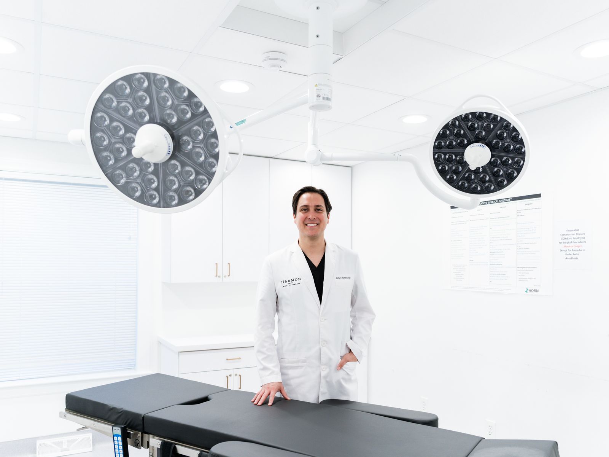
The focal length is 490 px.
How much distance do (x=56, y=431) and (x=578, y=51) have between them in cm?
403

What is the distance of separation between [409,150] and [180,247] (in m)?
1.94

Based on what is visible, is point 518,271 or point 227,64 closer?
point 227,64

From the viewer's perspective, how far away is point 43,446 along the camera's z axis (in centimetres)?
333

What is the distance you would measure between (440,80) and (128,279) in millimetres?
2831

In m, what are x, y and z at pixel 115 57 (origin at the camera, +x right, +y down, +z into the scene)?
(-0.83, -0.75, 2.16)

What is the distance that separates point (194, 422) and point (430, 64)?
1.77 meters

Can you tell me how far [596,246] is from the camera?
8.18 ft

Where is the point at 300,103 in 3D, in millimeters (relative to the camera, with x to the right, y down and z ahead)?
(-13, -404, 1578)

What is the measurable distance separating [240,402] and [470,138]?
1.30 metres

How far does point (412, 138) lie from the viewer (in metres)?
3.50

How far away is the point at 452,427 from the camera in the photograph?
3382 mm

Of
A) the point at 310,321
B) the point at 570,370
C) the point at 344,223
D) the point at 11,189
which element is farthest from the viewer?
the point at 344,223

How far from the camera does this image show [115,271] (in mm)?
3896

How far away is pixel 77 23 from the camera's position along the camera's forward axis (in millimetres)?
1857

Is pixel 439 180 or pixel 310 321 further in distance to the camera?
pixel 310 321

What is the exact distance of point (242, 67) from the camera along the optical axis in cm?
224

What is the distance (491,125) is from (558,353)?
163cm

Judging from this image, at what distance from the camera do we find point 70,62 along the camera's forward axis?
2210mm

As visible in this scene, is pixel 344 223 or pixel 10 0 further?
pixel 344 223

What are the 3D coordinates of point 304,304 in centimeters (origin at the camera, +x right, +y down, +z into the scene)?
(0, 34, 220)

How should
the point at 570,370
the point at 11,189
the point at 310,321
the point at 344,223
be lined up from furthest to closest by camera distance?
the point at 344,223 > the point at 11,189 > the point at 570,370 > the point at 310,321

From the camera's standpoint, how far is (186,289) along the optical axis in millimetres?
4085
